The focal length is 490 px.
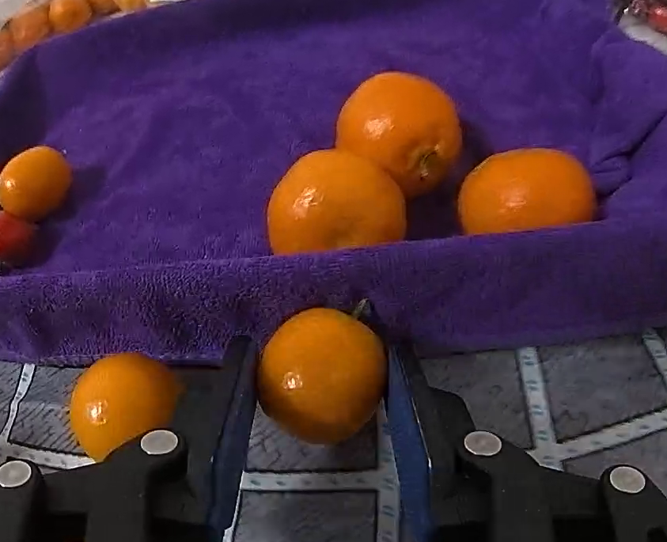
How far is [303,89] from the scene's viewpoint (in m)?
0.221

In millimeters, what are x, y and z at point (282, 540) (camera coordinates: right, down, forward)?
(-13, 70, 112)

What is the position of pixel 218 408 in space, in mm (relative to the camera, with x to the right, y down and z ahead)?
(-22, 27, 90)

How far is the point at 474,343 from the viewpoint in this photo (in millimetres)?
132

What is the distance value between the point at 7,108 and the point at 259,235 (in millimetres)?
189

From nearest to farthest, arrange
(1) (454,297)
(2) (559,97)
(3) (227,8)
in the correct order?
(1) (454,297)
(2) (559,97)
(3) (227,8)

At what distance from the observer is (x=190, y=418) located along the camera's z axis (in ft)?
0.286

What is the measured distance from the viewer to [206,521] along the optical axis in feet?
0.219

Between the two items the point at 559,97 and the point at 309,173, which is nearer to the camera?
the point at 309,173

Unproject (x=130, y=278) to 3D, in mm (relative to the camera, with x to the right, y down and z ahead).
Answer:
(-54, 3, 123)

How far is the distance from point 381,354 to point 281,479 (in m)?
0.045

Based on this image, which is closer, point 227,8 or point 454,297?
point 454,297

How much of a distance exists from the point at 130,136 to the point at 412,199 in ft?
0.480

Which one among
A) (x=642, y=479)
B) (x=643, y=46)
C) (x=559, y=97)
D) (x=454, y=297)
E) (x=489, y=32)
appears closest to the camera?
(x=642, y=479)

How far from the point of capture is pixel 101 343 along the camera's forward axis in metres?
0.140

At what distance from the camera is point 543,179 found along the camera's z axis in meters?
0.124

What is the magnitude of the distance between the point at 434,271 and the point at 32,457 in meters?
0.138

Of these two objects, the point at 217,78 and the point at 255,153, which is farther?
the point at 217,78

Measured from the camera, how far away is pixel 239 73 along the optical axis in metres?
0.240

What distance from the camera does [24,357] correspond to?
0.147 m

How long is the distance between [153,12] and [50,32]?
7.21 inches

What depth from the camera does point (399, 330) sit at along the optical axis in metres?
0.129

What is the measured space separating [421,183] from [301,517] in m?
0.106
